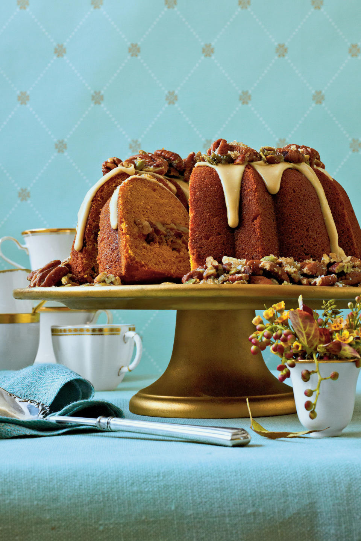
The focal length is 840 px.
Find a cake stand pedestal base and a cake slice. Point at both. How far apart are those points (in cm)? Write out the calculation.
Cake stand pedestal base: at (214, 372), depth ≈ 65.8 cm
Cake slice: at (144, 233), depth ≈ 67.5 cm
Gap in the image plane ≈ 12.3 cm
Depth gap = 67.5 − 65.8 = 1.7 cm
Straight-line distance = √(gap in the image plane² + depth gap²) = √(12.3² + 1.7²) = 12.4 cm
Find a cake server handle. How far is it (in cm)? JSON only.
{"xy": [165, 429], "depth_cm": 53.6}
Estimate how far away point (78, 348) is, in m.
0.75
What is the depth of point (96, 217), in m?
0.72
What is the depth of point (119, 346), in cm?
76.1
